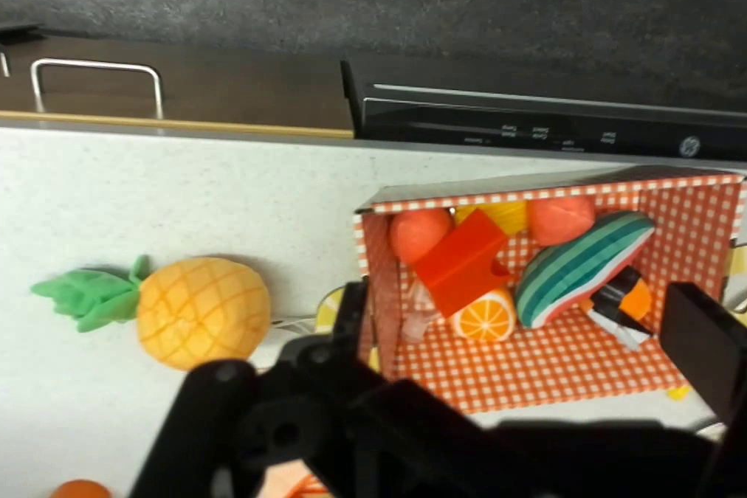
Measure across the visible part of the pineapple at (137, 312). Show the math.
Real size ≈ 16.7 cm
Opposite edges: (55, 311), (270, 315)
Apparent size = √((270 - 55)² + (315 - 311)²) = 215 px
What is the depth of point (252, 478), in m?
0.11
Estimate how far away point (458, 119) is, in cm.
48.2
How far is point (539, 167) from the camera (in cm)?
44.6
